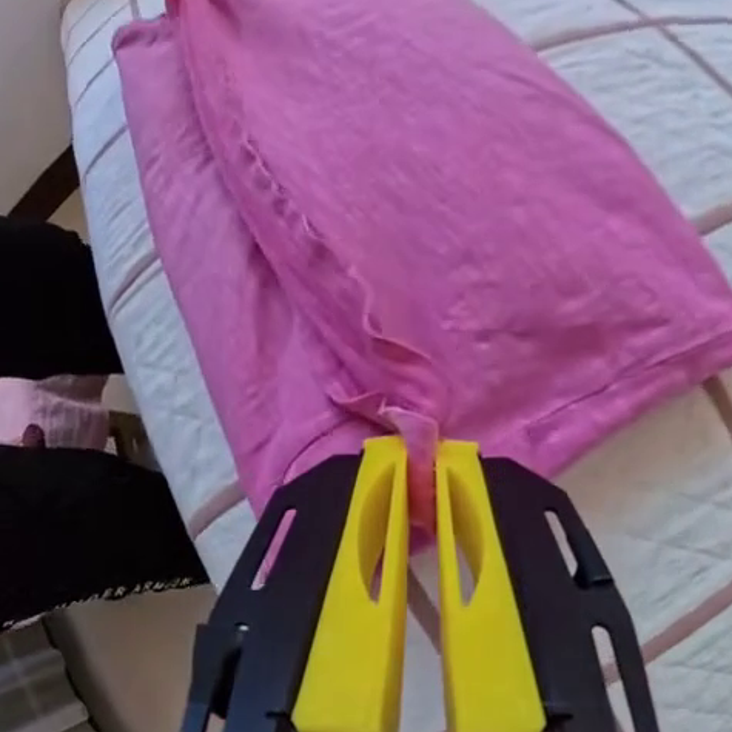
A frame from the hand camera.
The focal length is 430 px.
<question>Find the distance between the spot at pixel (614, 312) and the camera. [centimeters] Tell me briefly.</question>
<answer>The depth of the spot at pixel (614, 312) is 18.3 centimetres.</answer>
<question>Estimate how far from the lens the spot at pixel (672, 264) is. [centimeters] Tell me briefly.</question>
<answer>The spot at pixel (672, 264) sits 18.3 centimetres from the camera.</answer>
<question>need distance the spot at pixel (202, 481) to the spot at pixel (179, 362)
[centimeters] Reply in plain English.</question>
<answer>Straight-line distance, the spot at pixel (202, 481) to the spot at pixel (179, 362): 7.8 centimetres.</answer>
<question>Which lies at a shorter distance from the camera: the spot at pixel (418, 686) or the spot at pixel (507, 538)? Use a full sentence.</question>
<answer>The spot at pixel (418, 686) and the spot at pixel (507, 538) differ in depth, and the closer of them is the spot at pixel (507, 538).</answer>
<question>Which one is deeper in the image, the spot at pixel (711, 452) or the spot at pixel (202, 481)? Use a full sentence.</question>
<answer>Between the spot at pixel (202, 481) and the spot at pixel (711, 452), the object deeper in the scene is the spot at pixel (202, 481).</answer>
